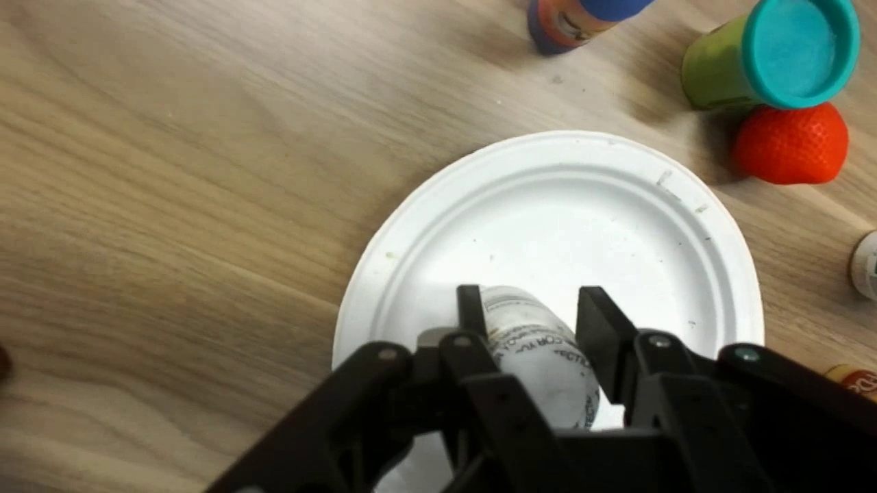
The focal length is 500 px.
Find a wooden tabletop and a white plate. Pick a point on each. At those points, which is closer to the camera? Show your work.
Wooden tabletop: at (172, 172), depth ~ 22.0 cm
White plate: at (610, 246), depth ~ 25.8 cm
Depths: 22.0 < 25.8
Closer: wooden tabletop
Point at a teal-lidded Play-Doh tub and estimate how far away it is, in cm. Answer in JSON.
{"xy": [795, 51], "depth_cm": 20.7}
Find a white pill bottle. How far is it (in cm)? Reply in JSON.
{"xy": [551, 383], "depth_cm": 15.7}
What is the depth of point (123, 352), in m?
0.227
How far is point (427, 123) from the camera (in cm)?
23.5
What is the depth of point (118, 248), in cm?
22.0
